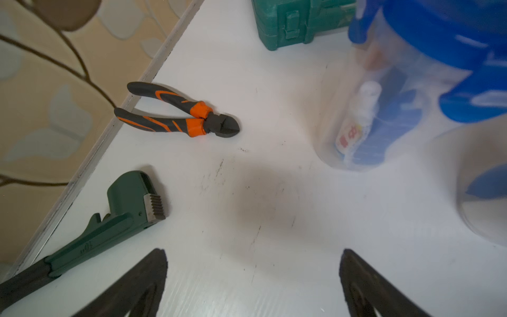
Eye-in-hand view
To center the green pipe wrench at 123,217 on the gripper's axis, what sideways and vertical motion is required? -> left: 12.8 centimeters / down: 4.0 centimeters
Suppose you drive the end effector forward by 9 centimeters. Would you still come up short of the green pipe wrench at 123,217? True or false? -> false
